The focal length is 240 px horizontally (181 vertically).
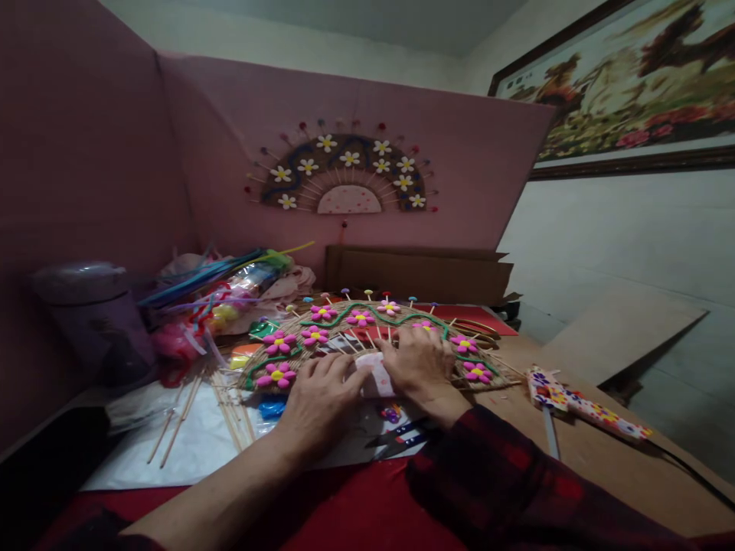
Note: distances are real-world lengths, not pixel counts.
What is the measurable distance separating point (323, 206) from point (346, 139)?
173 mm

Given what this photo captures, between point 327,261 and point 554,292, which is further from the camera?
point 554,292

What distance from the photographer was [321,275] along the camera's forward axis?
63.1 centimetres

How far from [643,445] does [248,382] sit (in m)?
0.492

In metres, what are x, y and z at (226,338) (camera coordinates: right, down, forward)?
(-0.257, 0.151, 0.415)

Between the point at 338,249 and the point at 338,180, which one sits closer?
the point at 338,180

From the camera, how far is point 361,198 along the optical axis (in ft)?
1.767

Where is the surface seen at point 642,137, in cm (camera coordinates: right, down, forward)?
(115.2, -77.8, 109.8)

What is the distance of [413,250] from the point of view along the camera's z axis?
0.654m

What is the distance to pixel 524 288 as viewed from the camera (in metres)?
1.666

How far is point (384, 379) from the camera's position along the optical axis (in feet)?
1.093

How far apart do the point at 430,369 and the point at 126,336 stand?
1.218 feet

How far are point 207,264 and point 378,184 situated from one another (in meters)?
0.422

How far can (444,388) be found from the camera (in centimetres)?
27.9

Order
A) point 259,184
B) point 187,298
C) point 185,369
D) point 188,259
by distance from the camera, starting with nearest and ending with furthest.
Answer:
point 185,369 → point 187,298 → point 188,259 → point 259,184

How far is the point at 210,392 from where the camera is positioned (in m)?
0.310

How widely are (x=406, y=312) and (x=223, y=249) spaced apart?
45.1cm

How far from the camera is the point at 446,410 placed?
0.257m

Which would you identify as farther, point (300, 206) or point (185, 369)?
point (300, 206)

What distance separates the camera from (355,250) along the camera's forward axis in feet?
2.036

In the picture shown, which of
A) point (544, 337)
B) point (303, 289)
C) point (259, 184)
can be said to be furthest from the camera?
point (544, 337)

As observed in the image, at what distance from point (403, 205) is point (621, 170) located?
4.033 feet

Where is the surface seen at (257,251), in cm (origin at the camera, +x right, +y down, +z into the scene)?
(-24.9, -7.2, 52.4)
